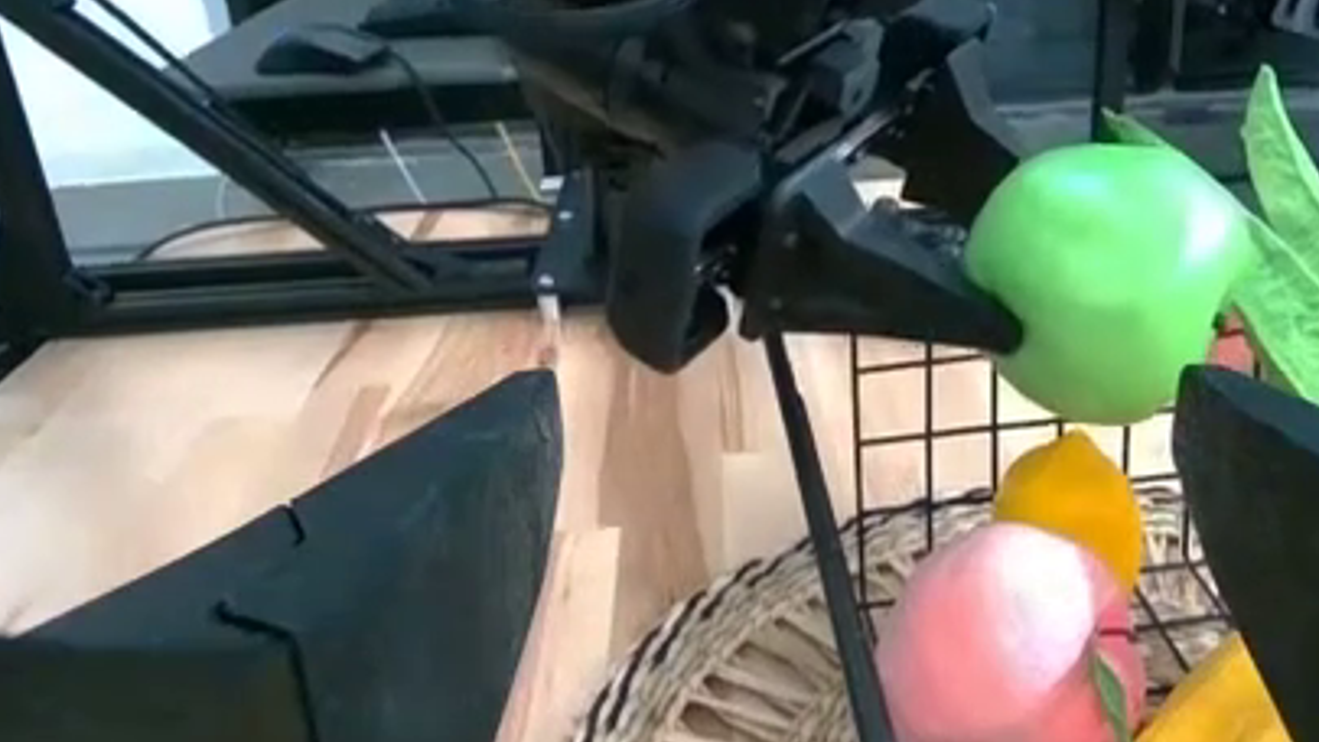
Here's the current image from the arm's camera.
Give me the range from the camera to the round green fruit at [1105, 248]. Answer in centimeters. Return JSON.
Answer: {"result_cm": 26.8}
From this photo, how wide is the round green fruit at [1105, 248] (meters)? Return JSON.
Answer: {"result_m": 0.068}
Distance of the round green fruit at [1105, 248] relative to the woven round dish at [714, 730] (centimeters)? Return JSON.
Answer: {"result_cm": 20.1}
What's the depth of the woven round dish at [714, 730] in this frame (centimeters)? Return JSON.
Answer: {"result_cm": 33.8}
